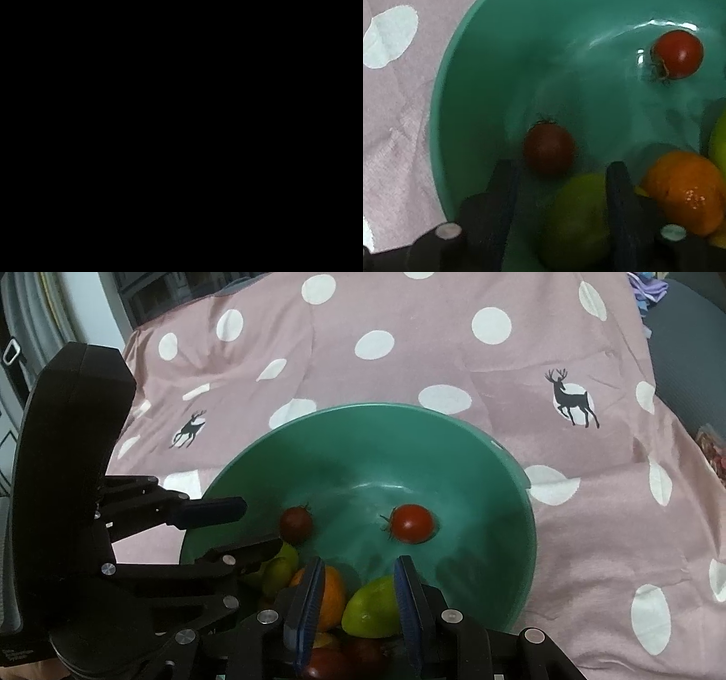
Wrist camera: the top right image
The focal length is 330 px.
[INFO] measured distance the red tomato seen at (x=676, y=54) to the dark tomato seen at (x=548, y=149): 90 mm
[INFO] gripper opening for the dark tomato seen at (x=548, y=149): 28 mm
